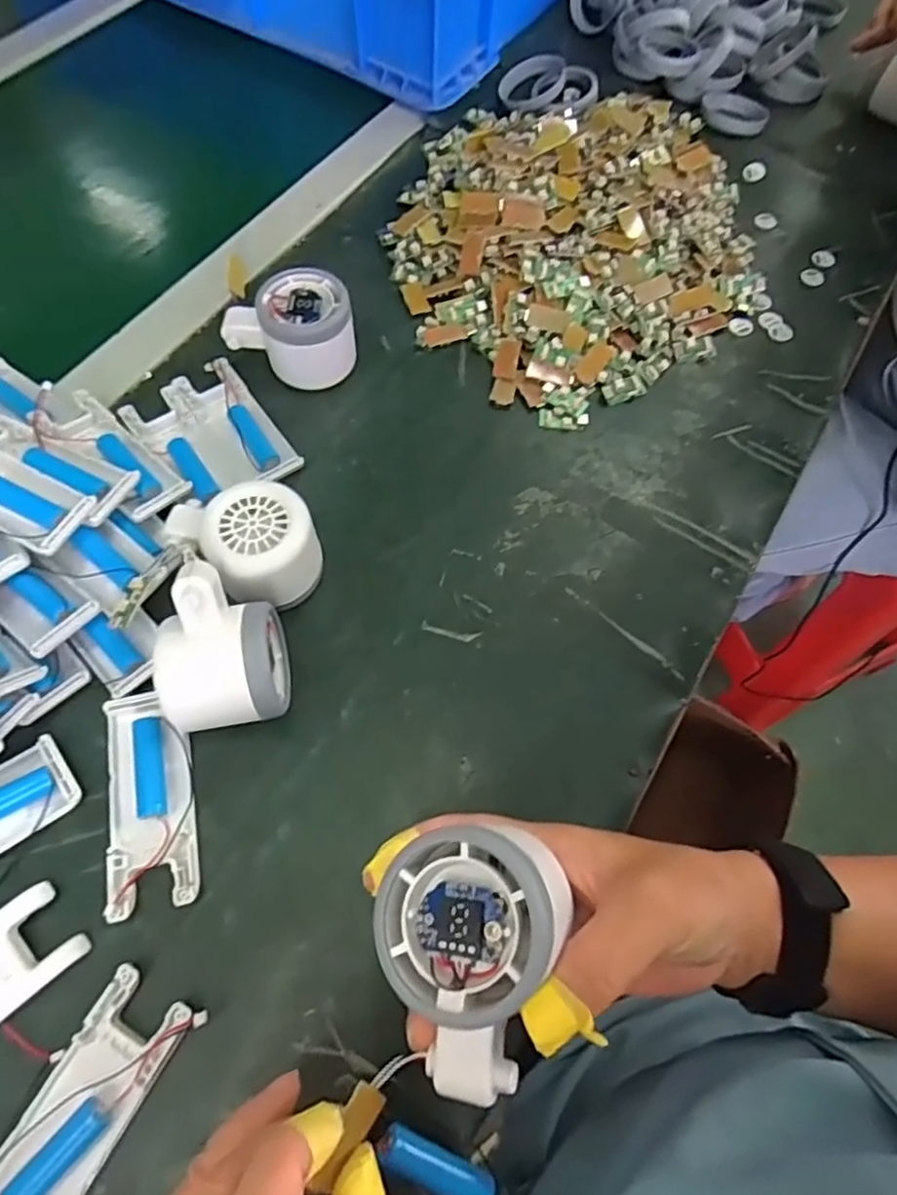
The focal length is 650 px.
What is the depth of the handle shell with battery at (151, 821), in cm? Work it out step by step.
Endpoints: (125, 697), (124, 921)
Actual size ≈ 11.2 cm
Apparent size = sqrt((125 - 124)^2 + (921 - 697)^2) = 224 px
Distance from the camera = focal length * actual size / apparent size = 650 * 11.2 / 224 = 32.5 cm
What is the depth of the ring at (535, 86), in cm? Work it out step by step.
Endpoints: (498, 83), (565, 83)
Actual size ≈ 6.0 cm
Apparent size = 565 - 498 = 67 px
Distance from the camera = focal length * actual size / apparent size = 650 * 6.0 / 67 = 58.2 cm
